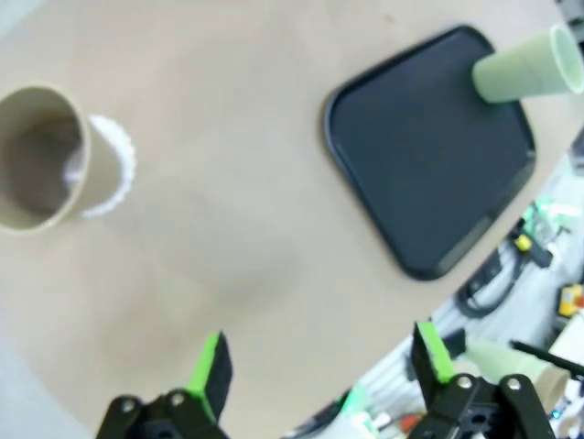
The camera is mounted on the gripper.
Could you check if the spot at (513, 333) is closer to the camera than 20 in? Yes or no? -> No.
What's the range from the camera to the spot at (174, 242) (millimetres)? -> 317 mm.
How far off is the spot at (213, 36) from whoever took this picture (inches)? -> 12.2 in.
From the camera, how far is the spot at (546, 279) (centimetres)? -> 70.3 cm.
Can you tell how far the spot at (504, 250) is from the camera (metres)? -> 0.641 m.
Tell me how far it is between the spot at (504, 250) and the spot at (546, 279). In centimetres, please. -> 23.5 cm.
